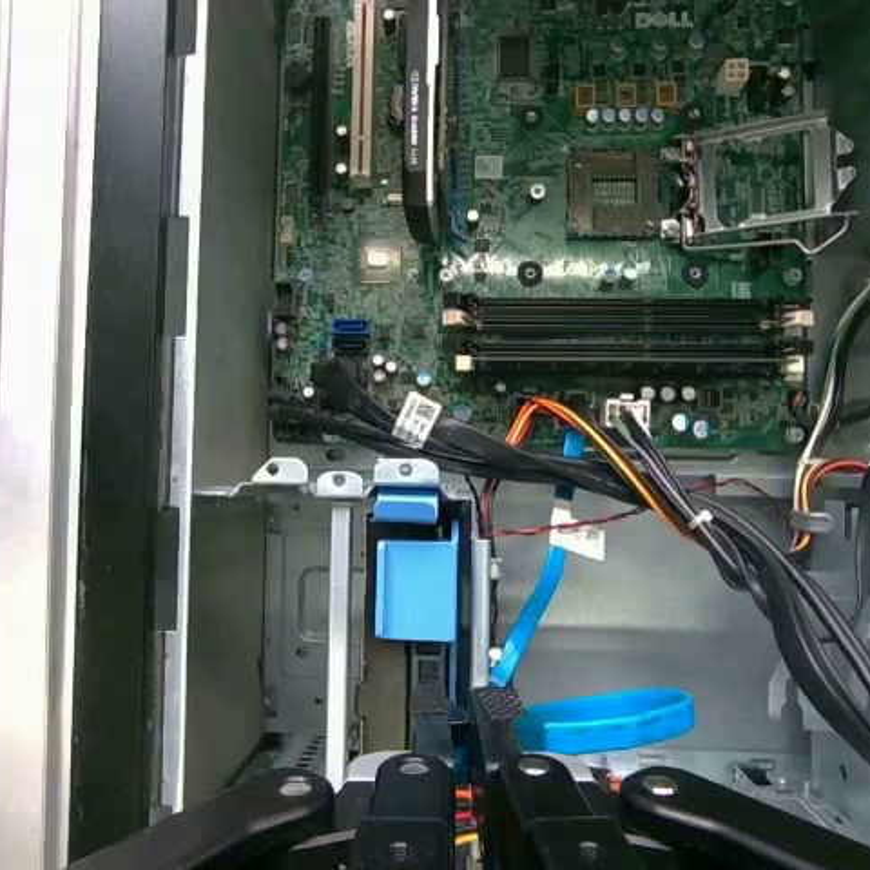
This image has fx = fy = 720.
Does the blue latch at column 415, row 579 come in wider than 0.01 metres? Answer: yes
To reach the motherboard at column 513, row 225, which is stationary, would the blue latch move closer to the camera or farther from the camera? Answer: farther
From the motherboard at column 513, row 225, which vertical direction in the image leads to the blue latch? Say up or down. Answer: down
